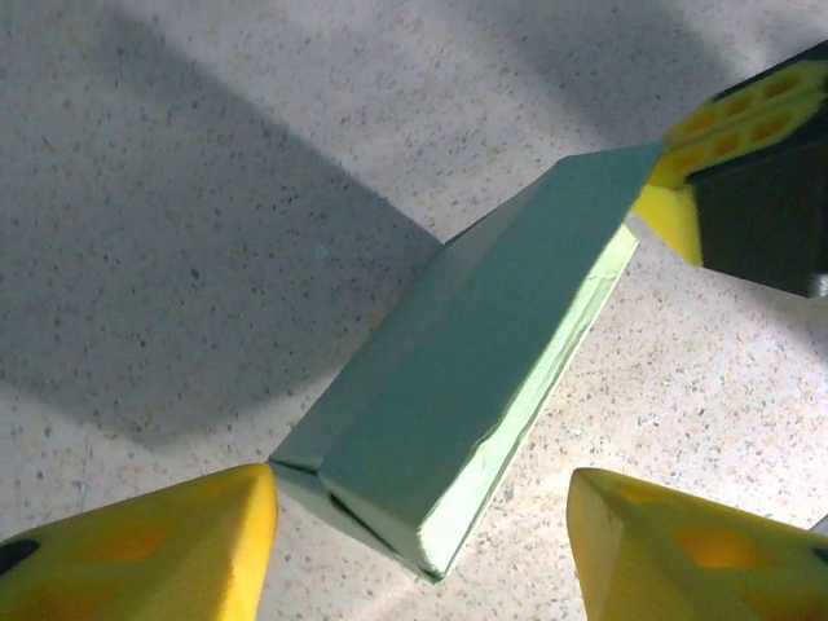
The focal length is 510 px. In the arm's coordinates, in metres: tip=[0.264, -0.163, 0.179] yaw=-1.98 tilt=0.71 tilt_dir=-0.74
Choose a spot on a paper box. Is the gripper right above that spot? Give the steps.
Paper box: pixel (397, 458)
Going straight down, the gripper lands at: (390, 476)
Gap right in the image ≈ 0.003 m
Gap up in the image ≈ 0.003 m
Image right, in the arm's axes = (cos(yaw), sin(yaw)) = (cos(-1.98), sin(-1.98)) = (-0.398, -0.917)
Image up, in the arm's axes = (-sin(yaw), cos(yaw)) = (0.917, -0.398)
Move = gap right · image right + gap up · image up = 0.003 · (-0.398, -0.917) + 0.003 · (0.917, -0.398) = (0.002, -0.004) m
Goal = tip + move = (0.264, -0.163) + (0.002, -0.004) = (0.266, -0.167) m
Distance to move = √(0.002² + (-0.004)²) = 0.004 m
Lined up (within 0.02 m)? 0.004 < 0.02, so yes
